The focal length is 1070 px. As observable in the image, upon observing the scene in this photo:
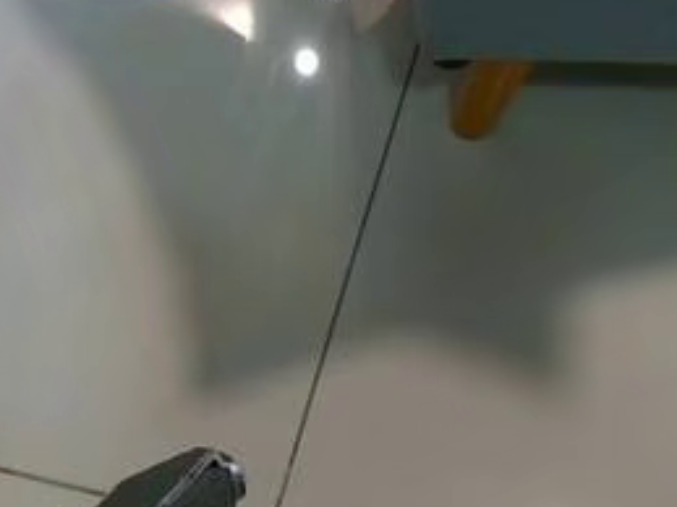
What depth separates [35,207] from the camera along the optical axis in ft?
3.258

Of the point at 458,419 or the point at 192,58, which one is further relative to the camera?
the point at 192,58

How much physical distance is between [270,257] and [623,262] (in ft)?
1.042

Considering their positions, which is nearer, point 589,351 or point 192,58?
point 589,351

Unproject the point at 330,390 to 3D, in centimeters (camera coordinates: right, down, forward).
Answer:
(-0.5, 11.5, 89.9)

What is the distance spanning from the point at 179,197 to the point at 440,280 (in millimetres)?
246

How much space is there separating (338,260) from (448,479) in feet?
0.735

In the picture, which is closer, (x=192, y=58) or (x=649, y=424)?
(x=649, y=424)

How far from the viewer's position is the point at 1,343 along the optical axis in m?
0.927

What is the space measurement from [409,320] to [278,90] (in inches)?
10.79

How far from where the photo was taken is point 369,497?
33.56 inches

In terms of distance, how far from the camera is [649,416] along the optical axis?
34.76 inches

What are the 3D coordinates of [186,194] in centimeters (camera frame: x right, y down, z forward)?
(-13.2, -5.0, 100.0)

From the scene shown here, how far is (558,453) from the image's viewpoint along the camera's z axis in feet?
2.848

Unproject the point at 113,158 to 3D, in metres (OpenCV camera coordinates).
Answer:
(-0.198, -0.083, 1.020)

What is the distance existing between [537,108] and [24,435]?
557mm

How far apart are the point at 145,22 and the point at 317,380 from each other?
418mm

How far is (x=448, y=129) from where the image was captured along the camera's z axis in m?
1.042

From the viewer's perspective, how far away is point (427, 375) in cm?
90.7

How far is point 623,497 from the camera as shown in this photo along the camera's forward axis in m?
0.848

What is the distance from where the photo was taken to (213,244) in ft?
3.191
